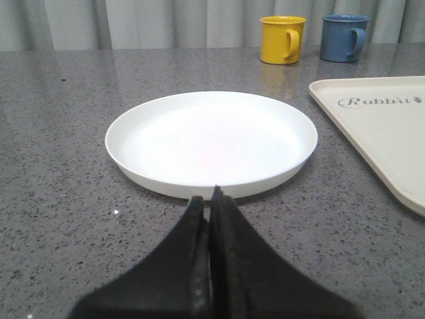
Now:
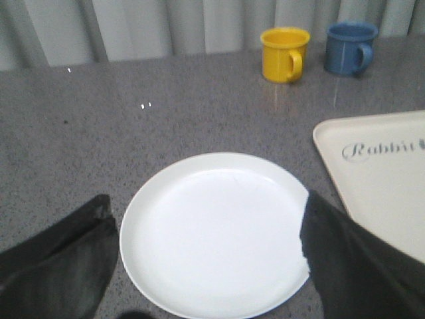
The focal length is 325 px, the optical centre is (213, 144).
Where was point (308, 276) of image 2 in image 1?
[303, 164]
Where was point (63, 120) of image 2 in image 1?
[61, 79]
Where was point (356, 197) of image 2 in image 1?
[353, 127]
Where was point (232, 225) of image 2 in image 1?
[225, 143]
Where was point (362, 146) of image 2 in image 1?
[358, 99]
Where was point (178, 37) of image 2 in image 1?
[181, 32]
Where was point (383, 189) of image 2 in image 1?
[380, 121]
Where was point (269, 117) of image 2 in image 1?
[266, 82]
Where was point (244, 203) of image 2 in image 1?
[238, 130]
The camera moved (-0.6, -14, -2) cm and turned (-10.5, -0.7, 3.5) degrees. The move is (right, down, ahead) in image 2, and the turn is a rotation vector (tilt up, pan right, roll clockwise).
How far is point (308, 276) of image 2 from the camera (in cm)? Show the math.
Match in image 1: (303, 164)
Lens distortion: small
Without the rotation = (303, 164) rotated by (10.5, 0.7, -3.5) degrees = (307, 98)
Shift in y = 98 - 276 = -178 px
Pixels from centre = 98 - 144 = -46 px
Depth = (focal length * move down - pixels from centre * move ahead) / shift = (325 * (-14) - (-46) * (-2)) / (-178) = (-4550 - 92) / (-178) = -4642 / (-178) = 26.1 cm
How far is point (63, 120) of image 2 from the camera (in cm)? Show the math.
Match in image 1: (61, 79)
Lens distortion: small
Without the rotation = (61, 79) rotated by (10.5, 0.7, -3.5) degrees = (52, 25)
Shift in y = 25 - 120 = -95 px
Pixels from centre = 25 - 144 = -119 px
Depth = (focal length * move down - pixels from centre * move ahead) / shift = (325 * (-14) - (-119) * (-2)) / (-95) = (-4550 - 238) / (-95) = -4788 / (-95) = 50.4 cm
